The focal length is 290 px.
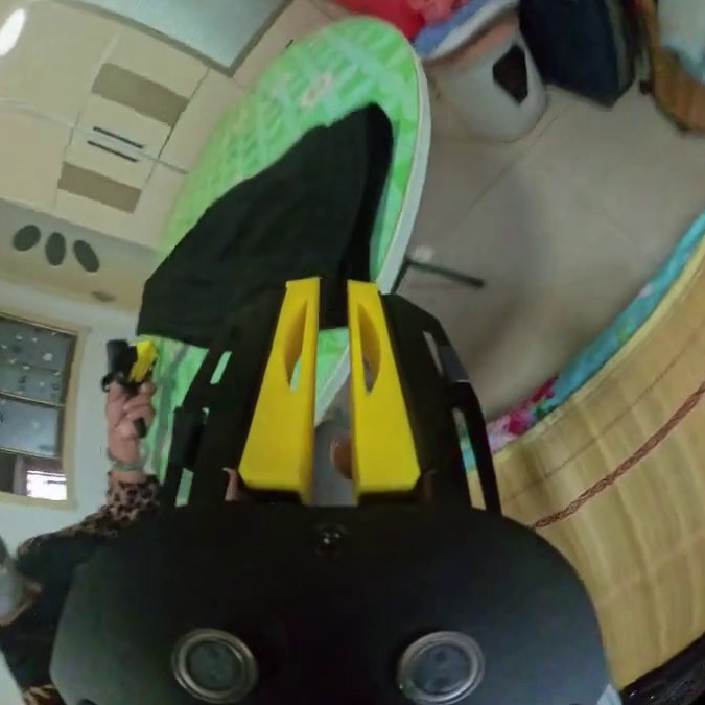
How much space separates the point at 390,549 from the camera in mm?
47

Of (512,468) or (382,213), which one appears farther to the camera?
(512,468)

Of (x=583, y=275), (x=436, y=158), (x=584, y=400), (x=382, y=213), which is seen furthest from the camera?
(x=436, y=158)

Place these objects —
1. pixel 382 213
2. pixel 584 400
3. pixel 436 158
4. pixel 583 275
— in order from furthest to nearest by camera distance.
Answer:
1. pixel 436 158
2. pixel 583 275
3. pixel 584 400
4. pixel 382 213

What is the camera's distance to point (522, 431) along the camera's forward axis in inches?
16.11

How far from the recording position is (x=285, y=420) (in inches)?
2.87

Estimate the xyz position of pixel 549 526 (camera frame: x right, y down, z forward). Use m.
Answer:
(0.308, 0.277, 0.352)

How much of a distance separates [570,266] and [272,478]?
3.717 feet

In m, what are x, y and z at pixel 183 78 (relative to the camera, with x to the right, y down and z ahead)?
(-0.678, -1.095, 0.712)

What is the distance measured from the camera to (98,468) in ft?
4.902

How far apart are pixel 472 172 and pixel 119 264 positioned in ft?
8.447

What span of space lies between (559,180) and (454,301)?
0.660 metres

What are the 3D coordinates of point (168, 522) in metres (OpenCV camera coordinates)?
(-0.036, 0.036, 0.047)

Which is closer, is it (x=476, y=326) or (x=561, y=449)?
(x=561, y=449)

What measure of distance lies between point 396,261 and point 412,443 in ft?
0.623

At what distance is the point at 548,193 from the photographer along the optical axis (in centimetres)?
86.8

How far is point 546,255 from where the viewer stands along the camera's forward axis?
0.884 meters

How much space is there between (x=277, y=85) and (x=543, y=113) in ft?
3.796

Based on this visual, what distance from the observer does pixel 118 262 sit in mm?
1815

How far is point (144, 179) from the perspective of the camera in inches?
38.55

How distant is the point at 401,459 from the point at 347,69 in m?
0.510

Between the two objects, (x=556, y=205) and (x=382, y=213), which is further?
(x=556, y=205)

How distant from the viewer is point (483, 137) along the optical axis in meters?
1.022
